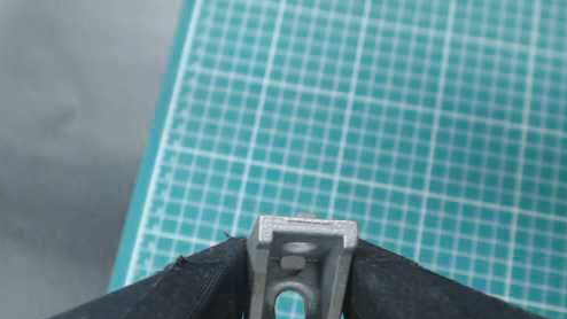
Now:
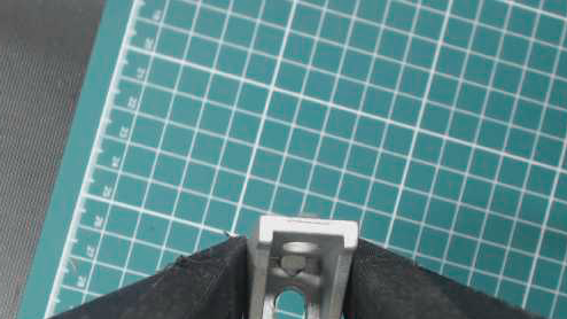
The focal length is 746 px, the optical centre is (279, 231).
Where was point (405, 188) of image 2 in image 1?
[333, 212]
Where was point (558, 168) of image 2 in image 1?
[426, 193]
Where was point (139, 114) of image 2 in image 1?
[172, 182]
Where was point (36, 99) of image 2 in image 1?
[112, 180]
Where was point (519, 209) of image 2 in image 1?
[404, 219]
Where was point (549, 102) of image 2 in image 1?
[415, 156]
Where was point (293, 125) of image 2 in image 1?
[262, 181]
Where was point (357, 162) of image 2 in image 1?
[302, 199]
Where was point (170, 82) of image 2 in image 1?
[189, 163]
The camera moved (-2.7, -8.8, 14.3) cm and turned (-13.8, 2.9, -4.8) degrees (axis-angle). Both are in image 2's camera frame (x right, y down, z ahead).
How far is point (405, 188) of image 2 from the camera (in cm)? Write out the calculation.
Match in image 1: (333, 212)
Lens distortion: small
Corrected for the turn = (333, 212) rotated by (13.8, -2.9, 4.8) degrees = (305, 31)
Disparity in y = 31 - 188 = -157 px
Pixels from centre = 31 - 231 = -200 px
Depth = (focal length * move down - pixels from centre * move ahead) / disparity = (746 * (-8.8) - (-200) * 14.3) / (-157) = (-6564.8 - (-2860)) / (-157) = -3704.8 / (-157) = 23.6 cm
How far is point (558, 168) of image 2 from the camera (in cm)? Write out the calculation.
Match in image 1: (426, 193)
Lens distortion: small
Corrected for the turn = (426, 193) rotated by (13.8, -2.9, 4.8) degrees = (403, 20)
Disparity in x = 403 - 558 = -155 px
Pixels from centre = 403 - 279 = 124 px
Depth = (focal length * move right - pixels from centre * move ahead) / disparity = (746 * (-2.7) - 124 * 14.3) / (-155) = (-2014.2 - 1773.2) / (-155) = -3787.4 / (-155) = 24.4 cm
